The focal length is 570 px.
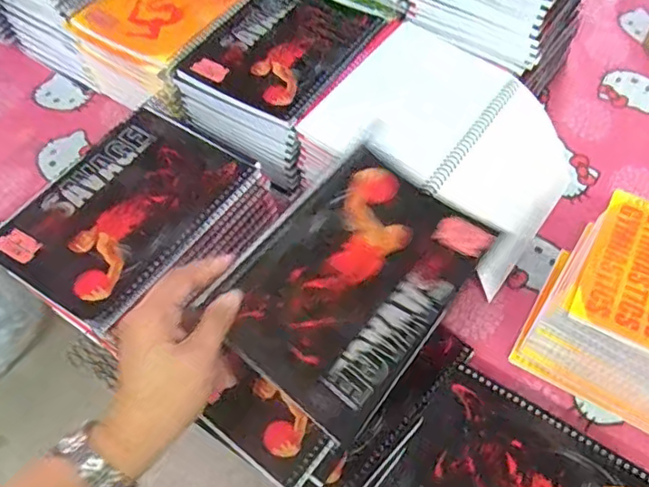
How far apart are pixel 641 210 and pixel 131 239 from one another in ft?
1.49

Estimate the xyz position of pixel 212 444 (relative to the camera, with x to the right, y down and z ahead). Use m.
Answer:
(-0.224, 0.404, 1.164)

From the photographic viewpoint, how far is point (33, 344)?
4.343 feet

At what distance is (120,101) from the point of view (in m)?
0.72

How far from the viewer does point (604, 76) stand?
2.436 feet

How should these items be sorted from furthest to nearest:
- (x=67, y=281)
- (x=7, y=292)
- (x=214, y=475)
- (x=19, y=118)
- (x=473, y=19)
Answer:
(x=7, y=292), (x=214, y=475), (x=19, y=118), (x=473, y=19), (x=67, y=281)

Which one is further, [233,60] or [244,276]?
[233,60]

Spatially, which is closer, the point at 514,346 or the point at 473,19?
the point at 514,346

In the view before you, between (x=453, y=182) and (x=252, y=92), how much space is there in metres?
0.23

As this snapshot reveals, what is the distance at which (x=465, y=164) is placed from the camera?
0.56 metres

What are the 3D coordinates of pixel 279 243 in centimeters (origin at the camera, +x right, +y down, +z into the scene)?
(-3.5, 0.0, 44.6)

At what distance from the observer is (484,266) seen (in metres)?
0.59

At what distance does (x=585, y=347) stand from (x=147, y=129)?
0.45 meters

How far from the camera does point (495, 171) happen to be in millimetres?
582

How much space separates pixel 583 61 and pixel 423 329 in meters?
0.55

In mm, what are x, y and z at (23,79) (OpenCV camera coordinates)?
(-407, -223, 802)

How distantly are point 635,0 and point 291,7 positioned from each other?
519mm

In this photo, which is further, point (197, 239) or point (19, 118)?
point (19, 118)

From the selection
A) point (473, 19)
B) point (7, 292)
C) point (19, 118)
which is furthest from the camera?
point (7, 292)

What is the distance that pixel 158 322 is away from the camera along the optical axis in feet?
1.28

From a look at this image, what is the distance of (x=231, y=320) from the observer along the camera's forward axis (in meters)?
0.42

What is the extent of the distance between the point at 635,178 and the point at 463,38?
26.4 cm

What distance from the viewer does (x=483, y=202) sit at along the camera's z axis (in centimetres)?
57.4
